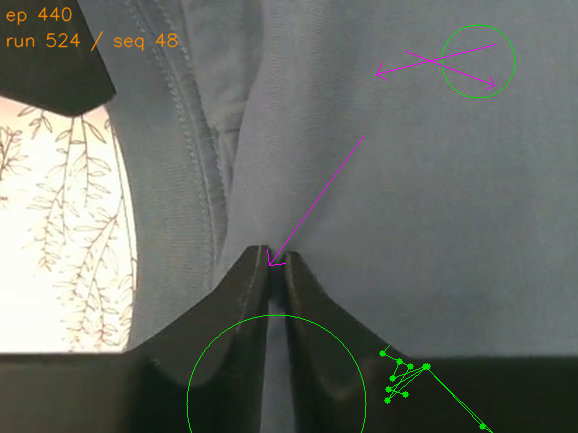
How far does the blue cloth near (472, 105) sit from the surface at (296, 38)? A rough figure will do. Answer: 52 millimeters
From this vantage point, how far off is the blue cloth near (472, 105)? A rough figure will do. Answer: 151 millimeters
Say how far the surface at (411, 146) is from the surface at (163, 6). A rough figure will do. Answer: 86 millimeters
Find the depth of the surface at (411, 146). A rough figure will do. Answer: 152 millimeters
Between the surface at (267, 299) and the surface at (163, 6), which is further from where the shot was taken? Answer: the surface at (163, 6)
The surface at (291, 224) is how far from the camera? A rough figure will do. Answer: 151 millimeters
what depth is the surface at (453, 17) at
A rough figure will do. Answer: 149 millimeters
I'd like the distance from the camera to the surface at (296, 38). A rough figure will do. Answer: 144 millimeters
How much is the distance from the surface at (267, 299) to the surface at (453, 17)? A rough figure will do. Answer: 91 millimeters
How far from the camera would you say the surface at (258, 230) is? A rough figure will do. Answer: 153 millimeters
